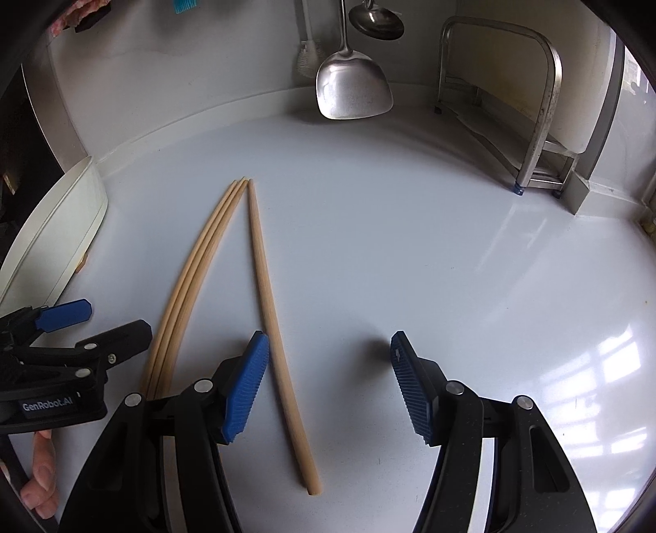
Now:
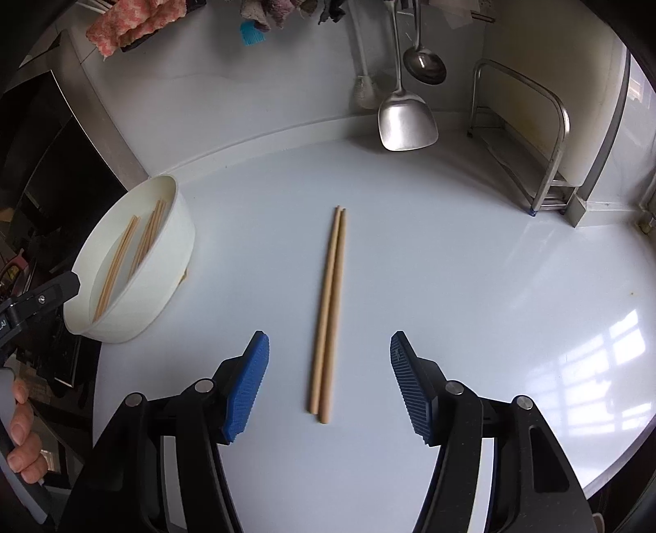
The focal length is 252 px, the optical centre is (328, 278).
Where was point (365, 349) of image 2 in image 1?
hidden
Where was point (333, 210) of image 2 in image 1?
[238, 183]
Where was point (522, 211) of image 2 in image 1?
[506, 189]
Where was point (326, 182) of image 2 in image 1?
[244, 155]
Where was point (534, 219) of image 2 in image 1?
[521, 199]
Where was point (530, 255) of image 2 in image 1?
[518, 243]
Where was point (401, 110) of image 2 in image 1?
[345, 71]
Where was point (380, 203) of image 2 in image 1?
[299, 173]
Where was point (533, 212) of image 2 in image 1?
[520, 189]
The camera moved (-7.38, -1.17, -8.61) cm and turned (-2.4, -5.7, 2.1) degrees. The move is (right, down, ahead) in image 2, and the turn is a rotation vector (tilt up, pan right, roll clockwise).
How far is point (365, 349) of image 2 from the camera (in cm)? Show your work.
Match in image 1: hidden, so can't triangulate
Depth ≈ 21.4 cm
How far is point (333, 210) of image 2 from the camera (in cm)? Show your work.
Match in image 1: (238, 183)
Lens distortion: too large to triangulate
Depth ≈ 31.0 cm
